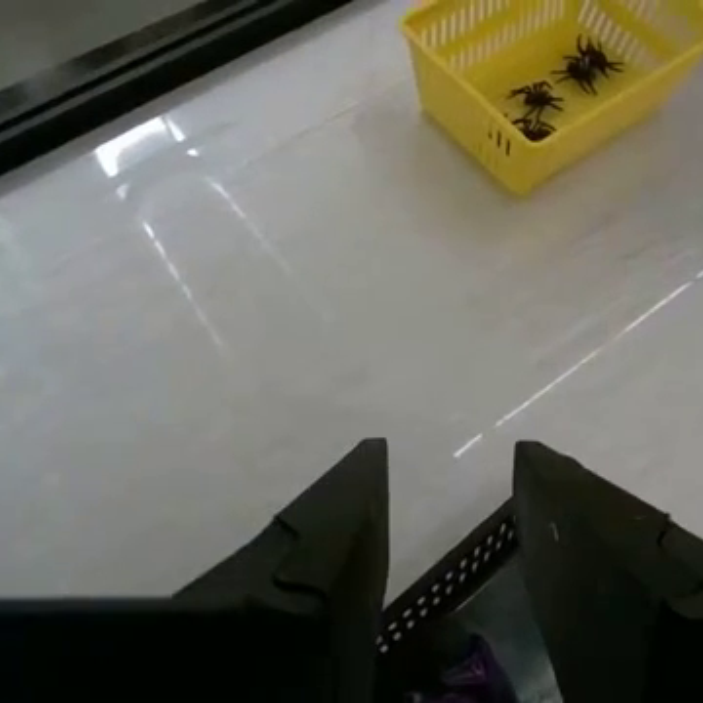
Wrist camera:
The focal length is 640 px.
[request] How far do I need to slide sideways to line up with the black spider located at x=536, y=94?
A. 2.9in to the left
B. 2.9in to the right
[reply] B. 2.9in to the right
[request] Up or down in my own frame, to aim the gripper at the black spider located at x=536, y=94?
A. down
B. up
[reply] B. up
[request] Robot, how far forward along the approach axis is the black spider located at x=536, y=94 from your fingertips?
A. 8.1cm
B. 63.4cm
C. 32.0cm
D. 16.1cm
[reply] C. 32.0cm
